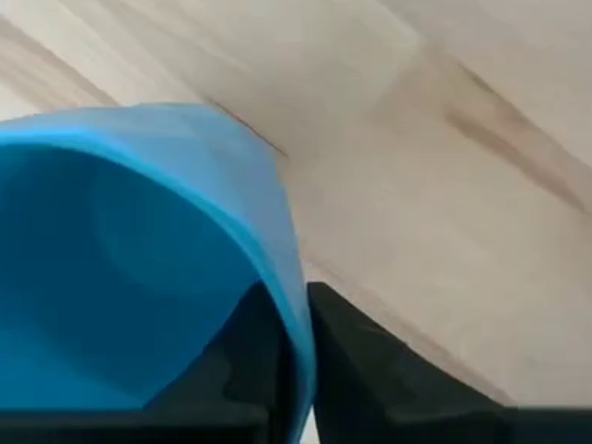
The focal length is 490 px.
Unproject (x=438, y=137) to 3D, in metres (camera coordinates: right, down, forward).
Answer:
(0.053, -0.032, 0.189)

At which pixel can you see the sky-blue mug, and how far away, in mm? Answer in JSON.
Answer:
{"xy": [70, 262], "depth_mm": 143}

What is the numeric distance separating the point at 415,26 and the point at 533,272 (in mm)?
107

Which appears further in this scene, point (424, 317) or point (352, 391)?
point (424, 317)

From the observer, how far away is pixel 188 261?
160 mm

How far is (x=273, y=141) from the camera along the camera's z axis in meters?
0.196

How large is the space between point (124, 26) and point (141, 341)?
12.3 cm

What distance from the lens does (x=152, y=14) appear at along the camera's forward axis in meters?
0.185

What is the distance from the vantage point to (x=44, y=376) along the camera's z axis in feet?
0.409

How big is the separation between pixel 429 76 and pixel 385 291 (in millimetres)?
89

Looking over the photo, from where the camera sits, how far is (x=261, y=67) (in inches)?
7.38

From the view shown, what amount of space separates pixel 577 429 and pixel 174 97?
18.5cm

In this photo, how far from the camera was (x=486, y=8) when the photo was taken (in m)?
0.173

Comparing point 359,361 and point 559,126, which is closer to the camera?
point 359,361

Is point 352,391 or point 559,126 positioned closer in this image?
point 352,391

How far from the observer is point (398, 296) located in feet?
0.701

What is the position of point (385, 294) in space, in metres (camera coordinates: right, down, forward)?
(0.038, 0.031, 0.214)

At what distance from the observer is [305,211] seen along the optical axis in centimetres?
20.5
